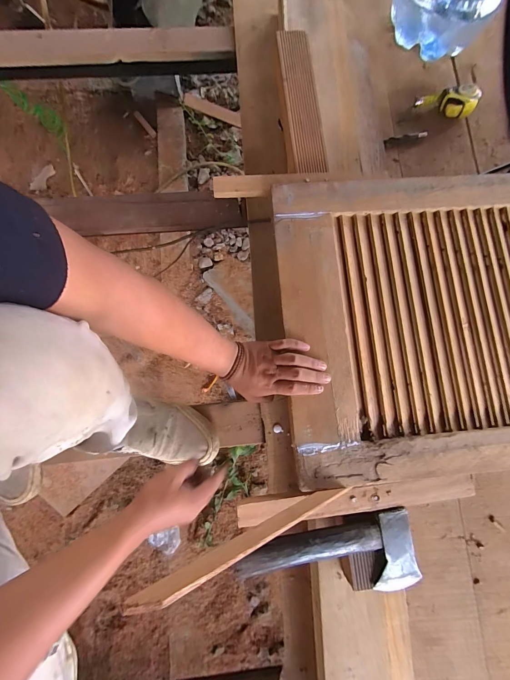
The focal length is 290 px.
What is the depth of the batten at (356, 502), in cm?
43.5
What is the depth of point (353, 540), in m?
0.416
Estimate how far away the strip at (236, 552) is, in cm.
33.1
